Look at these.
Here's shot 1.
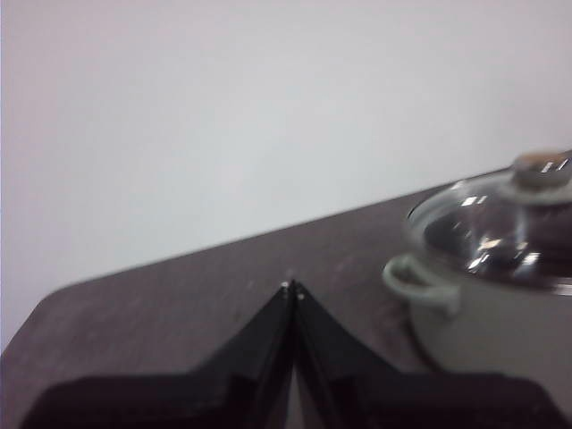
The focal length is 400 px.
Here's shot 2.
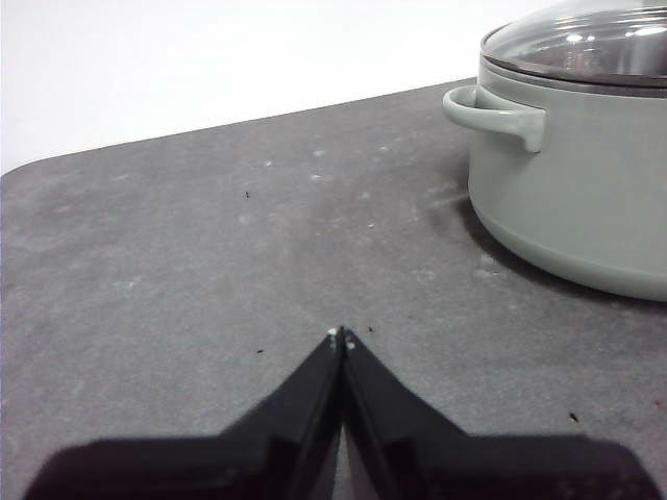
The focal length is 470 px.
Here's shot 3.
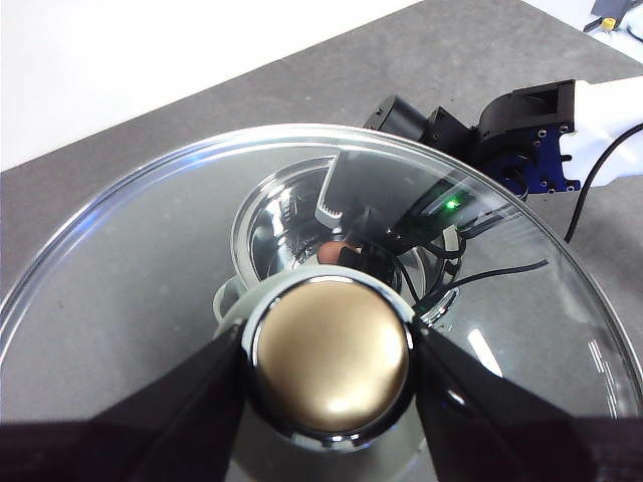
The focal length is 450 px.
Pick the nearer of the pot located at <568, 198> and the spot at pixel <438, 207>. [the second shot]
the pot located at <568, 198>

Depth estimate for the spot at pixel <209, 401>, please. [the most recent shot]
about 9.3 cm

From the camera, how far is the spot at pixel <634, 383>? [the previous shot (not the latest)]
about 24.9 cm

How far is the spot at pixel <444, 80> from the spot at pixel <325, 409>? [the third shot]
about 84.1 cm

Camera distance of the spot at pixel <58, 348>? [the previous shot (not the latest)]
about 33.2 cm

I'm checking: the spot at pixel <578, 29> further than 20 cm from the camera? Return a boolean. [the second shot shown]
true

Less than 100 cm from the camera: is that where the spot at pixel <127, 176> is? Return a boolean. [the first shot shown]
true

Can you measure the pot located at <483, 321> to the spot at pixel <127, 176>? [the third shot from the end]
about 63.2 cm

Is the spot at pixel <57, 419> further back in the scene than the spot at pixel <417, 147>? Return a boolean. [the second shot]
false

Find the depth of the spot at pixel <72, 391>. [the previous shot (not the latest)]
about 29.6 cm

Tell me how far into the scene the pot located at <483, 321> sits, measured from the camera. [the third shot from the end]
about 31.0 cm

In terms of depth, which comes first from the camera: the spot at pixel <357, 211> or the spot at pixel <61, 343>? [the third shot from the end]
the spot at pixel <61, 343>

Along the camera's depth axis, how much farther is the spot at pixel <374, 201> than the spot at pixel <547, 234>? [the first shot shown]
about 47.9 cm

